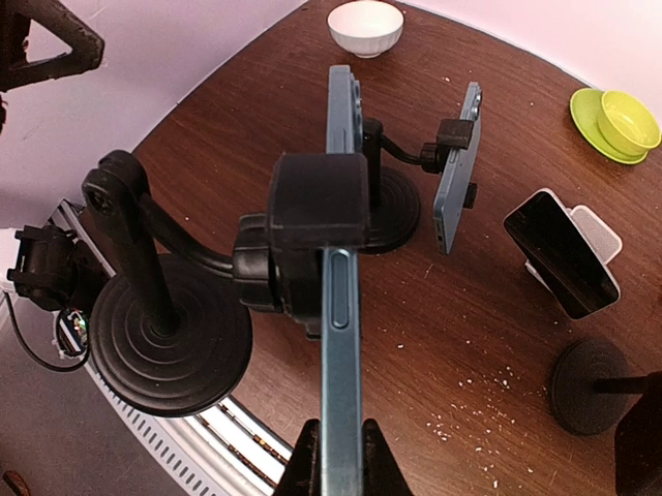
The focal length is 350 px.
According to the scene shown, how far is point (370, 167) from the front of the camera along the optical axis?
1.044ft

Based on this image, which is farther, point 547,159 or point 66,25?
point 547,159

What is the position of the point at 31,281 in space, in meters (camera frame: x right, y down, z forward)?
(-0.322, 0.038, 0.272)

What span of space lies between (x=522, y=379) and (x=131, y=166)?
1.262 feet

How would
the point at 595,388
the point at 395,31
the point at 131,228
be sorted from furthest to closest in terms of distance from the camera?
the point at 395,31 → the point at 595,388 → the point at 131,228

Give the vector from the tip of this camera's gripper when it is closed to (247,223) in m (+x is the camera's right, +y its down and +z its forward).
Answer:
(-0.028, -0.061, 0.009)

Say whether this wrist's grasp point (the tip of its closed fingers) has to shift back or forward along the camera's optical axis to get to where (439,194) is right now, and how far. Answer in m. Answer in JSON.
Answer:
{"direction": "forward", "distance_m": 0.133}

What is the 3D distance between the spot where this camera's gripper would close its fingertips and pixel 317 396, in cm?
27.0

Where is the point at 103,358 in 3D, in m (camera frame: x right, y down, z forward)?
(-0.144, 0.070, 0.177)

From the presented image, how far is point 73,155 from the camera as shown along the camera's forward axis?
46.8 centimetres

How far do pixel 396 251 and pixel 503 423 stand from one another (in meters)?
0.225

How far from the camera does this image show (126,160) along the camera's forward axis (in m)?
0.093

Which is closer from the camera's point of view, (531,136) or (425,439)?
(425,439)

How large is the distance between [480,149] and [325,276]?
42.8 cm

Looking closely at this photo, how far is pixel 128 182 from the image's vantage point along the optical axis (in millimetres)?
93

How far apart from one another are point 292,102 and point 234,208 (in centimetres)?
18.9

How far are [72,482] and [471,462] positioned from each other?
0.513 m

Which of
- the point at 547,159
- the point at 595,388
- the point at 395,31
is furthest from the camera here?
the point at 395,31

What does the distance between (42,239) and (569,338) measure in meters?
0.599

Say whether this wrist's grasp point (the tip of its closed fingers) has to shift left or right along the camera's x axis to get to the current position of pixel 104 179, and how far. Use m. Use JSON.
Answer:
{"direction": "left", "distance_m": 0.070}

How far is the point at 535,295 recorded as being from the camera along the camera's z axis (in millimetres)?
352

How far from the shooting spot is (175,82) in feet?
1.851

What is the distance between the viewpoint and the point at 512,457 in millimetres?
290

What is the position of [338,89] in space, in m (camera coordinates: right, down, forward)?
(0.001, -0.052, 0.110)

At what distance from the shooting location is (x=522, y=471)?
281 mm

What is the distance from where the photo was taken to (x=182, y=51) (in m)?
0.534
